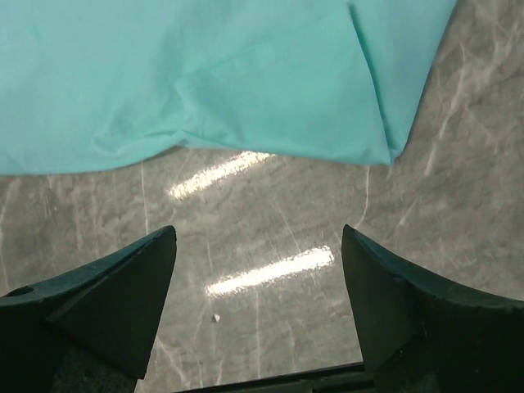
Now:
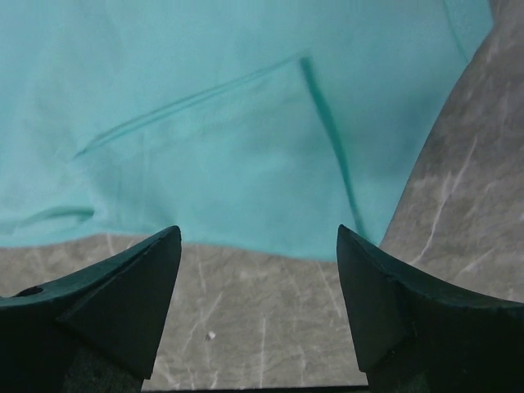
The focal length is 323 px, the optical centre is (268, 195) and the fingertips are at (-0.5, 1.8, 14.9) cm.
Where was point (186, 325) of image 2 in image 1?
[197, 309]
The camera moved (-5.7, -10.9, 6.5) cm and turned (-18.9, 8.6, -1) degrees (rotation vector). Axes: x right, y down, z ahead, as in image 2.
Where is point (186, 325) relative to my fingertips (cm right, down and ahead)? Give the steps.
In image 1: (197, 309)
Lens distortion: small
With the camera's turn undone = (197, 309) rotated by (18.9, -8.6, 1) degrees = (148, 199)
Parallax in y = 199 − 325 = -126 px
Pixels from centre = 199 − 195 = 4 px
Depth = (focal length × move down − pixels from centre × move ahead) ÷ parallax = (323 × (-10.9) − 4 × 6.5) ÷ (-126) = (-3520.7 − 26) ÷ (-126) = -3546.7 ÷ (-126) = 28.1 cm
Right of the camera ≈ -7.2 cm
Down from the camera ≈ 11.5 cm
From the fingertips = (right, down, depth) − fingertips = (-7.2, 11.5, 28.1) − (-0.5, 1.8, 14.9) = (-6.7, 9.7, 13.2) cm
Between the fingers? no
